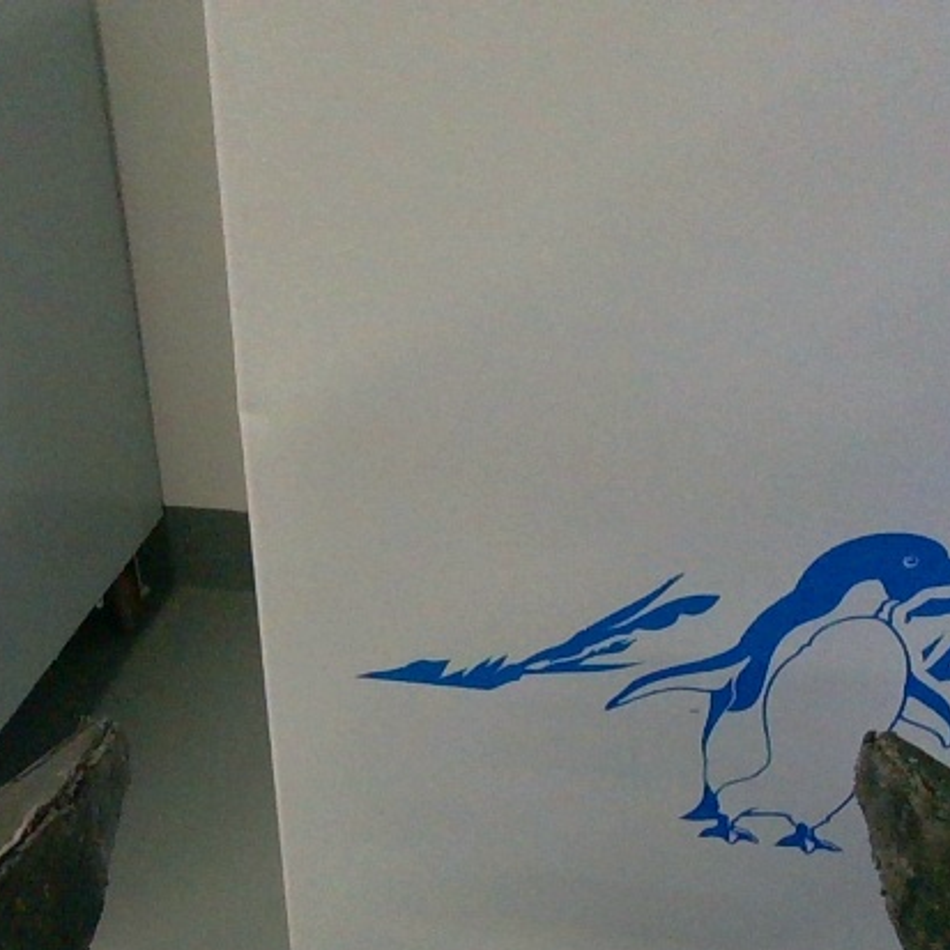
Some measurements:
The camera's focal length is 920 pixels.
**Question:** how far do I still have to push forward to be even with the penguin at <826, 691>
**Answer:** Approximately 15.7 cm.

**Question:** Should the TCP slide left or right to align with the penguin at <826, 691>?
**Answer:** Going by the photo, right.

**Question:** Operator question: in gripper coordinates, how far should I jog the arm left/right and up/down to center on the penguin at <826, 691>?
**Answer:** Shift 12.6 cm right and 11.3 cm down.

